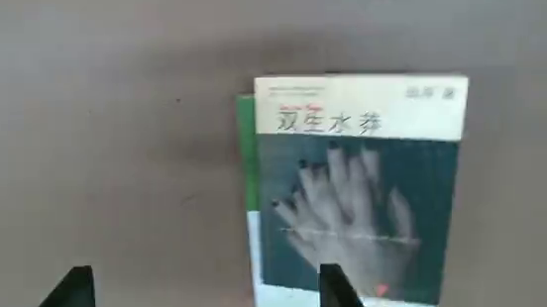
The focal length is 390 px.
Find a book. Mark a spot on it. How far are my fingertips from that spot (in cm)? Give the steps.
Where the fingertips would meet: at (210, 266), depth ≈ 15.6 cm
Book: at (356, 151), depth ≈ 32.9 cm
Forward = object depth − fingertip depth = 32.9 − 15.6 = 17.3 cm
Right of the fingertips ≈ 11.6 cm
Down from the fingertips ≈ -3.9 cm
Straight-line distance = √(forward² + right² + down²) = √(17.3² + 11.6² + (-3.9)²) = 21.2 cm
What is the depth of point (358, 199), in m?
0.341
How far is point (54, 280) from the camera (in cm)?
51.8
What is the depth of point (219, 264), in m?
0.453
